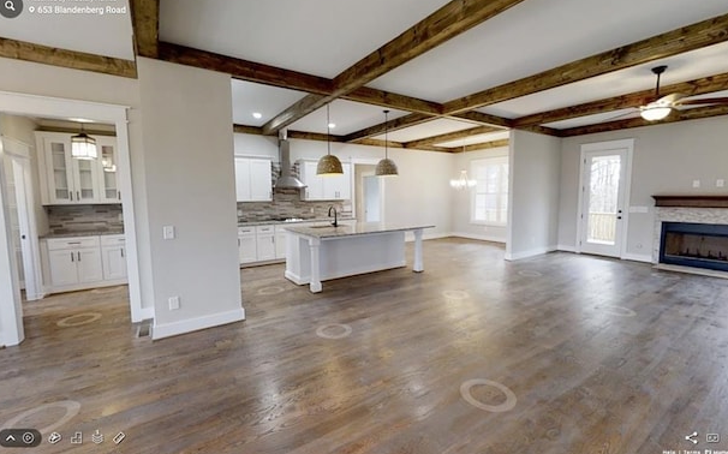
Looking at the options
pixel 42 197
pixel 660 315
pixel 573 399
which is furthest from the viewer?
pixel 42 197

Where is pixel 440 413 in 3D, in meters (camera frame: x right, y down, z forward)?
(0.51, 1.23, 2.12)

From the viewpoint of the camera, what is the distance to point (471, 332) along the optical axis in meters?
3.31

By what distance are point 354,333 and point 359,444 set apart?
1468 millimetres

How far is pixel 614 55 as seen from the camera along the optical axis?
3.23 meters

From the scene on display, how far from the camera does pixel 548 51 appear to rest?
3241 millimetres

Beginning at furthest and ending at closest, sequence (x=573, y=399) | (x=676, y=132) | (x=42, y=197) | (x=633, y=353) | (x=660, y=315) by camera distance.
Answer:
(x=676, y=132), (x=42, y=197), (x=660, y=315), (x=633, y=353), (x=573, y=399)

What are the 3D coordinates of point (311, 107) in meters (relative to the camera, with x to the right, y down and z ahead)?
(-0.75, -1.73, 4.59)

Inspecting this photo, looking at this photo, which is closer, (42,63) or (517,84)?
(42,63)

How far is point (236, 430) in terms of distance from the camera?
201cm

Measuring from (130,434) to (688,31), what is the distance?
5333mm

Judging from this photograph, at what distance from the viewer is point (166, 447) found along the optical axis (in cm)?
189

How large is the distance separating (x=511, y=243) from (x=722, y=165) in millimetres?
3589

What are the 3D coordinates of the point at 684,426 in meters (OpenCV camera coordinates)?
(1.99, 1.24, 1.96)

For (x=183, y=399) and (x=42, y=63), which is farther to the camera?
(x=42, y=63)

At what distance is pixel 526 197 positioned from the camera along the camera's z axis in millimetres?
6781

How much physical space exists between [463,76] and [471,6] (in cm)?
178

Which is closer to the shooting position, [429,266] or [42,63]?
[42,63]

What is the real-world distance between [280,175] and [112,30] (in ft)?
13.3

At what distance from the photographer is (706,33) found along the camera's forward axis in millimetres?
2674

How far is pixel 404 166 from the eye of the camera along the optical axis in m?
8.87

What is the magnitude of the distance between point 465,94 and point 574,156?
418 cm

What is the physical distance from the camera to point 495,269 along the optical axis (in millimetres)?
5829
